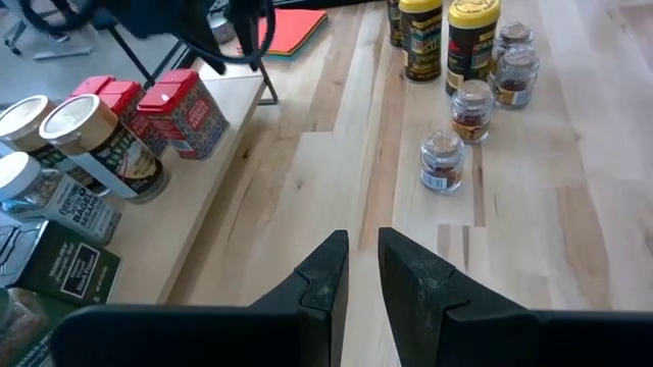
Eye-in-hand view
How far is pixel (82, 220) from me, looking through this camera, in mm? 316
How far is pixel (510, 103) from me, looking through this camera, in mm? 376
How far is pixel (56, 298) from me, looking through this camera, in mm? 256
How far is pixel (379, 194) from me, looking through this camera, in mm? 356
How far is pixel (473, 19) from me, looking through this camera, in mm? 325
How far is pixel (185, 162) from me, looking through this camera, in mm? 392
